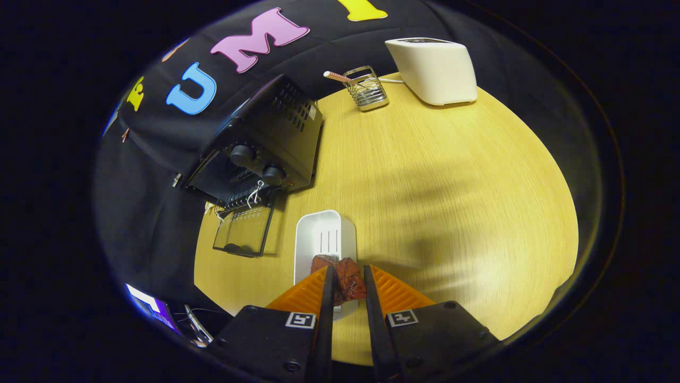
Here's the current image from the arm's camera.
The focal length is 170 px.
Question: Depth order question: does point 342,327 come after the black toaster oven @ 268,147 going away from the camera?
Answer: No

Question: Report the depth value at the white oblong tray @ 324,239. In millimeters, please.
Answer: About 250 millimeters

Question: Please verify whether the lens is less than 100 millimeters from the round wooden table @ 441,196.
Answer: No

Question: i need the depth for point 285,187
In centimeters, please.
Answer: About 31.8 centimeters

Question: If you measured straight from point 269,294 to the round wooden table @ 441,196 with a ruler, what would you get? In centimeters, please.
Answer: About 34.6 centimeters

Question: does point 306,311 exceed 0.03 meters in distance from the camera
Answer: Yes

